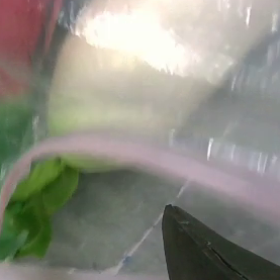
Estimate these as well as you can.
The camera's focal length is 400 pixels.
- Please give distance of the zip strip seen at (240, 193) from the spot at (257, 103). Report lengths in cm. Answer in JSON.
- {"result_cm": 4.1}
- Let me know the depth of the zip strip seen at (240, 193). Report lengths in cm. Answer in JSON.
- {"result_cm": 18.8}
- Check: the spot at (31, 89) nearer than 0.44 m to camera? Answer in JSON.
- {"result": true}
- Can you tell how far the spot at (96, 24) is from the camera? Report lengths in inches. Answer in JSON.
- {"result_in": 7.5}
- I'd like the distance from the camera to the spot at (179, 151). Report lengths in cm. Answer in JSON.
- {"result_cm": 19.0}
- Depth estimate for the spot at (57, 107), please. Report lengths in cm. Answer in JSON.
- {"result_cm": 18.2}
